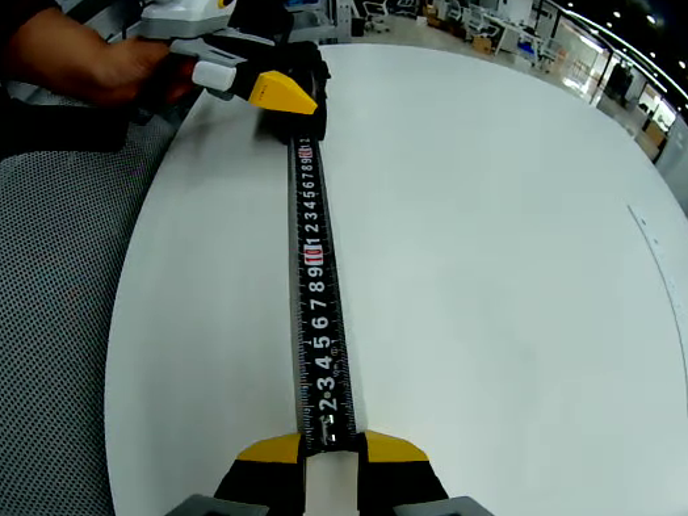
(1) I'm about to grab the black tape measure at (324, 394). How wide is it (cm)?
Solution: around 2.3 cm
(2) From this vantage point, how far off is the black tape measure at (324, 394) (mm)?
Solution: around 113 mm
